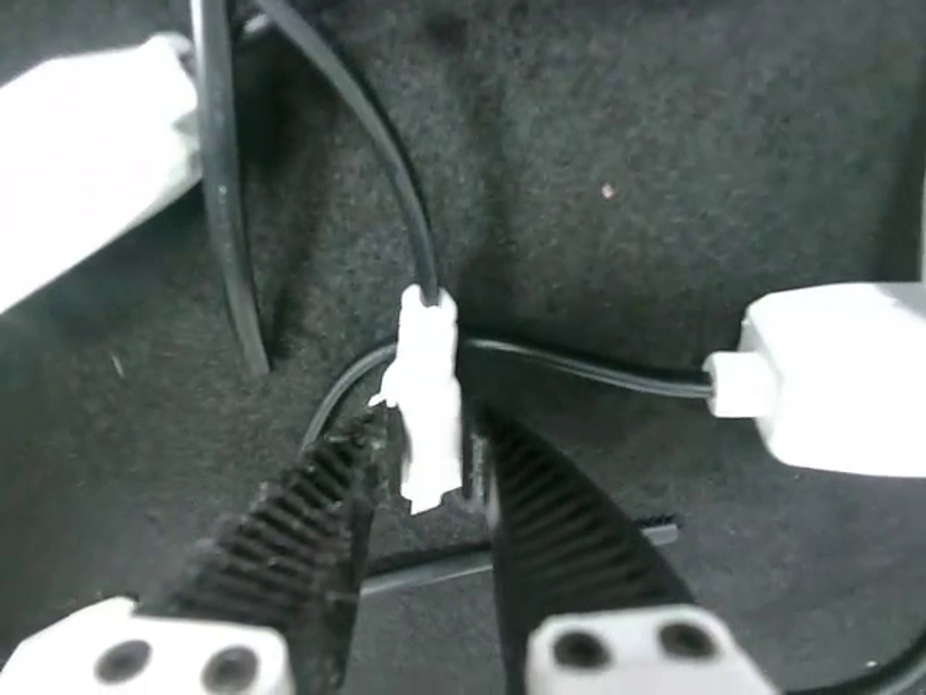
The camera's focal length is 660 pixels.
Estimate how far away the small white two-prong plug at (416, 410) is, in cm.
12.4
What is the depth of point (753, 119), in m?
0.101
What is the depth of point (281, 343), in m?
0.128
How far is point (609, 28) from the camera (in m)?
0.095
